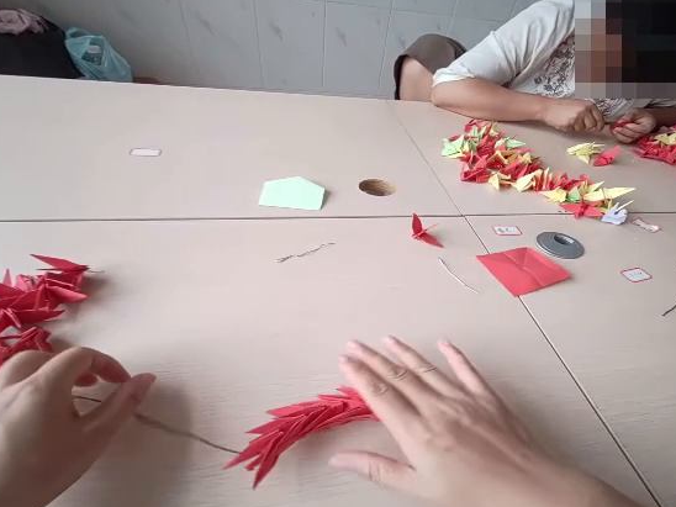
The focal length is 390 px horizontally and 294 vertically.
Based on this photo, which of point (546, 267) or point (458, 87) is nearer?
point (546, 267)

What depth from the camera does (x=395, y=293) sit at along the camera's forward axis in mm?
388

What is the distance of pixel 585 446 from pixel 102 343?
1.317 ft

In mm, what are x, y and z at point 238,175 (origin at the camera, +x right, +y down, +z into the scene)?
(-128, -136, 551)

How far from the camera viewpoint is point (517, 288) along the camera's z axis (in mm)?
404

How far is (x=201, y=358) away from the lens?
1.077 ft

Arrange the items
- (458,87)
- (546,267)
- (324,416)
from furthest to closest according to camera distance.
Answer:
1. (458,87)
2. (546,267)
3. (324,416)

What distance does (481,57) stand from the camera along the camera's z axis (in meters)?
0.773

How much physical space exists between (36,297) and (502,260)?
45.3 cm

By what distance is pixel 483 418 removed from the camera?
213mm

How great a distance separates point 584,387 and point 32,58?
1.866 metres

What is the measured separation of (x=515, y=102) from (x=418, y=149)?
295 mm

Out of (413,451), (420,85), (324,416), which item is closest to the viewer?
(413,451)

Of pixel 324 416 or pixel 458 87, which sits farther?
pixel 458 87

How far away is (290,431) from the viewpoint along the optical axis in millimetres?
249

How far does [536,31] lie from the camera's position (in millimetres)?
748

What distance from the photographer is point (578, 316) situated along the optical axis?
0.377 meters

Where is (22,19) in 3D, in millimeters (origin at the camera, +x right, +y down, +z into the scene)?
(-881, -869, 1292)

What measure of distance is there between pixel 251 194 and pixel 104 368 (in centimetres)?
31.9

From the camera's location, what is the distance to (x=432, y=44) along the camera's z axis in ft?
2.892

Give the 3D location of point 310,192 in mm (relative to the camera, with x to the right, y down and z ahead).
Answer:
(-32, -103, 526)

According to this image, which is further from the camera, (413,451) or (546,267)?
(546,267)

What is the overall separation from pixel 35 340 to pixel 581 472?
1.282 ft
